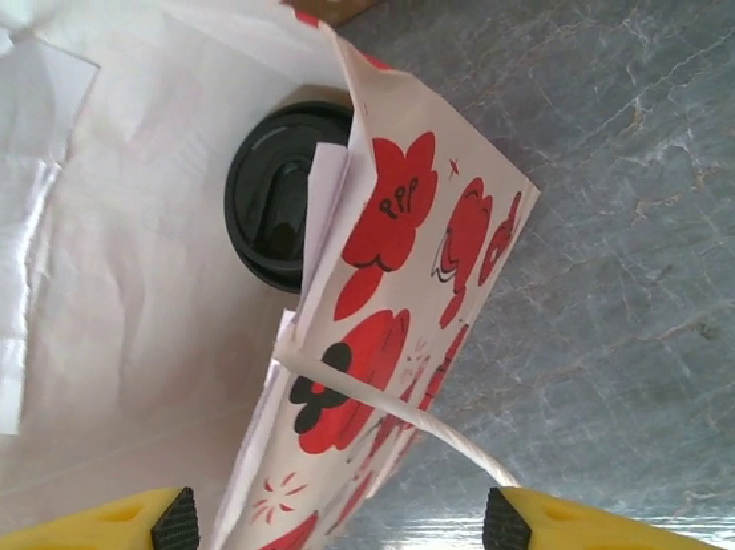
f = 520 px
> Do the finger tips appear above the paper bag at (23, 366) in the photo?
no
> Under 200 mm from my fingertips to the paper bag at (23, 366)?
yes
